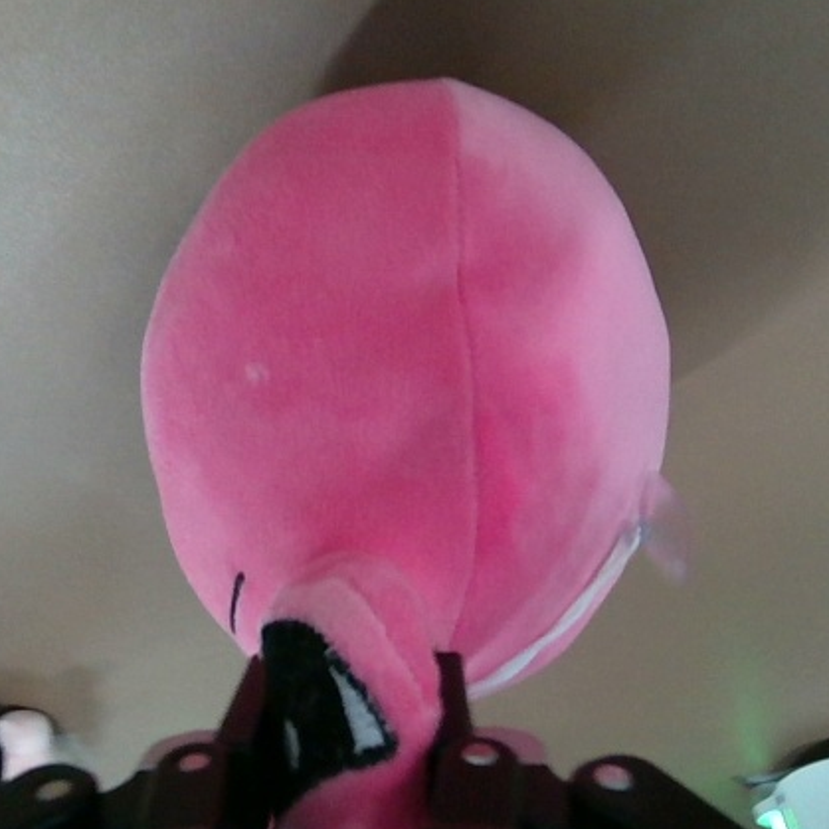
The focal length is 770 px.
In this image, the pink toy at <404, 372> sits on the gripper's right.
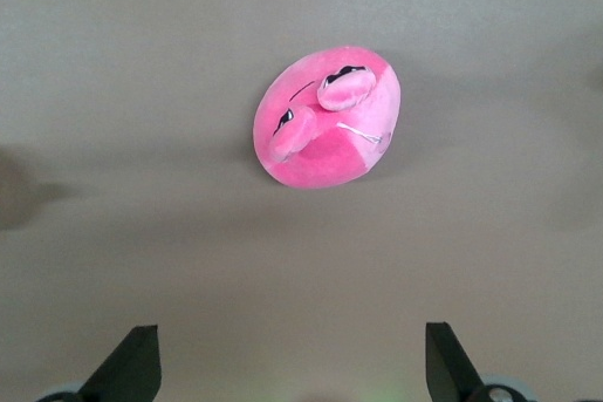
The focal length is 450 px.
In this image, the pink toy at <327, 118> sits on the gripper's right.
